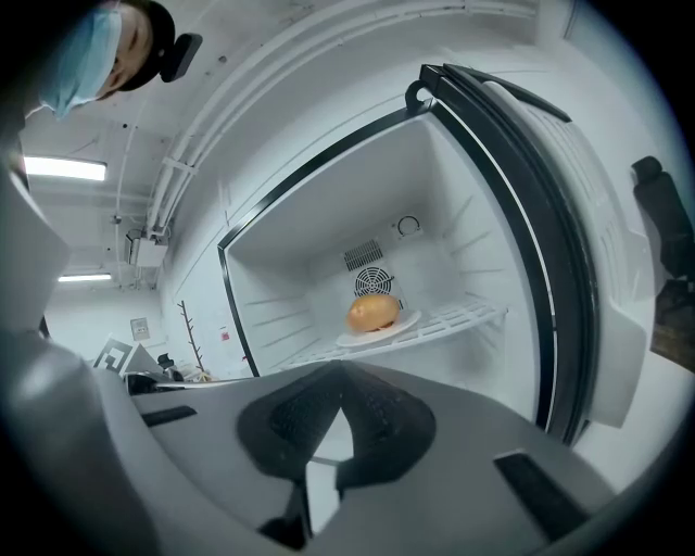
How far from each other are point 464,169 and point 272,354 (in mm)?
376

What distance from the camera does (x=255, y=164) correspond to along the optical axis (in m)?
1.156

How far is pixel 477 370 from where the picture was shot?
255mm

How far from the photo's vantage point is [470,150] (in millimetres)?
110

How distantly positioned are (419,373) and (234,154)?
2217 millimetres

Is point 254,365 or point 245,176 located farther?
point 245,176

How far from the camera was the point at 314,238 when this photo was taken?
1.111ft

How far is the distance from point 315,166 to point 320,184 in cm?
2.4

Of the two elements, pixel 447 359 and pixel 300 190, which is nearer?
pixel 300 190

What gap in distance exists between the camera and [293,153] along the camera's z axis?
1000 mm

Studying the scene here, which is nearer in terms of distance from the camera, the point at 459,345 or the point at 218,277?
the point at 459,345

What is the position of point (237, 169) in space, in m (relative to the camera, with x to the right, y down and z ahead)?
(-1.039, -1.061, 1.256)

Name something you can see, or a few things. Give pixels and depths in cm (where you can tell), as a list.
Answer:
- food (374, 314): 24.5 cm
- white plate (408, 320)
- open fridge (316, 251): 40.4 cm
- wire shelf (464, 316)

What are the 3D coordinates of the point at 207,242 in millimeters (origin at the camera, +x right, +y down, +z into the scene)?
(-1462, -390, 1447)

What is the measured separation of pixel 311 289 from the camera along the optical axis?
428 millimetres

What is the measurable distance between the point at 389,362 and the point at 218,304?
1418mm

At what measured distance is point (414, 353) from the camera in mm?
333

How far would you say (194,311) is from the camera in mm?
1438
